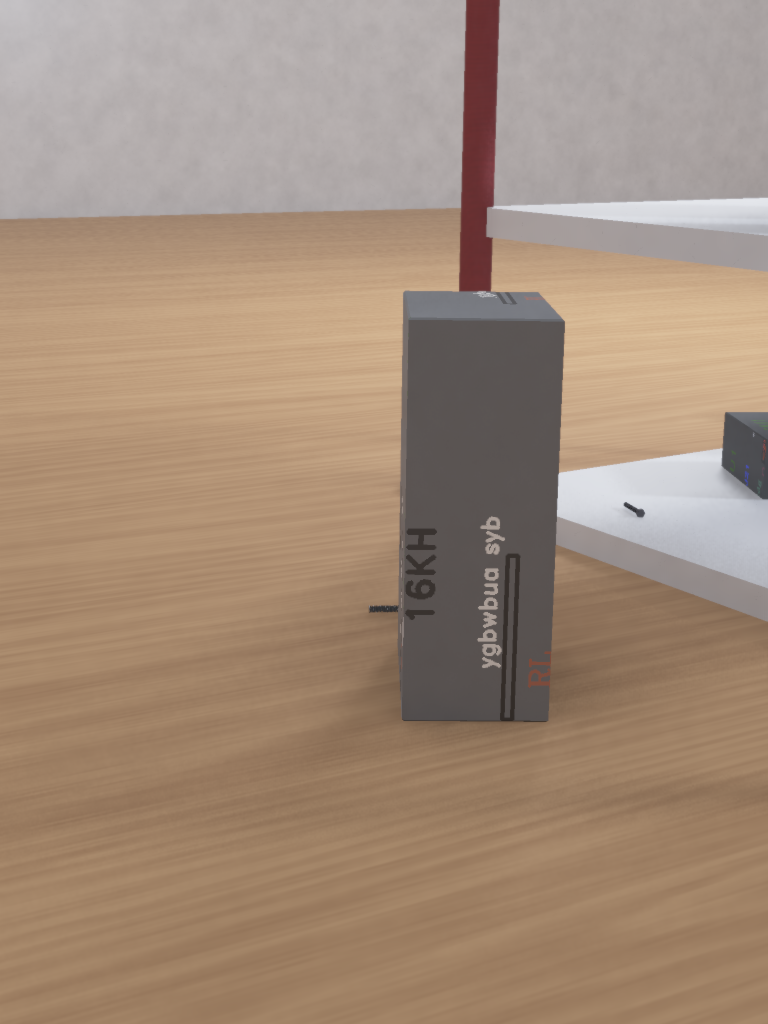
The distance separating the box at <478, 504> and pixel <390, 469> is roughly forty-seven centimetres.
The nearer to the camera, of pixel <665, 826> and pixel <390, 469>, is pixel <665, 826>.
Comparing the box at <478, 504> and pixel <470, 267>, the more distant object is pixel <470, 267>.
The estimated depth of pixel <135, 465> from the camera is one hundred ten centimetres.
